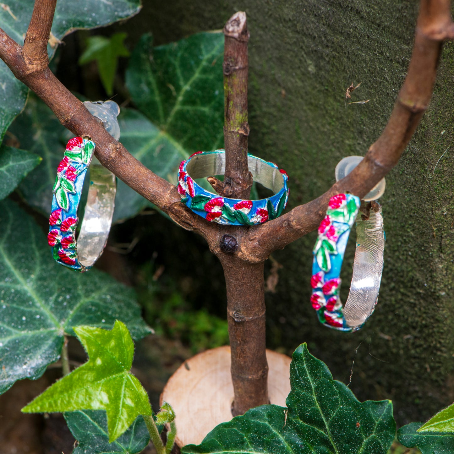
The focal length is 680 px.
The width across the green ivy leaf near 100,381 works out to two centimetres.
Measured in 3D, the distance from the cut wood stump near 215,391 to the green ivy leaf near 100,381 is five centimetres.
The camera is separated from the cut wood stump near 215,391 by fifteen centimetres.
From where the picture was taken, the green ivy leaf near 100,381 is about eleven centimetres away.
